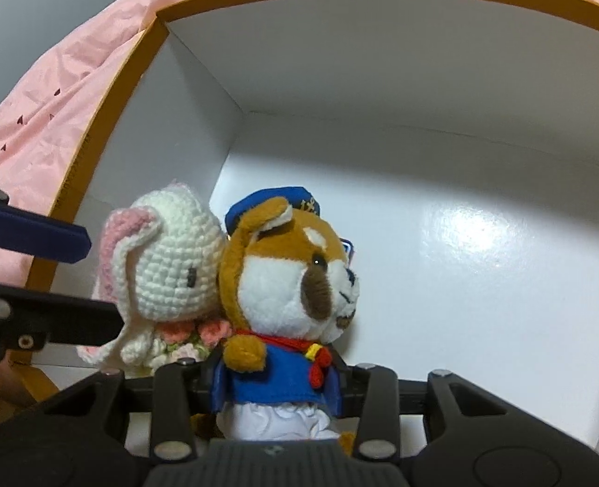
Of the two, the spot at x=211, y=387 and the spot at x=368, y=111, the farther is the spot at x=368, y=111.
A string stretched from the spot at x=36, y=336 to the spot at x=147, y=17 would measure 45.1 centimeters.
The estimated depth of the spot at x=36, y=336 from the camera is 7.8 centimeters.
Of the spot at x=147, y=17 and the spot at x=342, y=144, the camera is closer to the spot at x=342, y=144.
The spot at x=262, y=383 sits 10.5 centimeters from the camera.
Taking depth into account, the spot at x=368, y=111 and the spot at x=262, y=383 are 16.0 centimeters apart.
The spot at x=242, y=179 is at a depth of 21.8 centimeters.
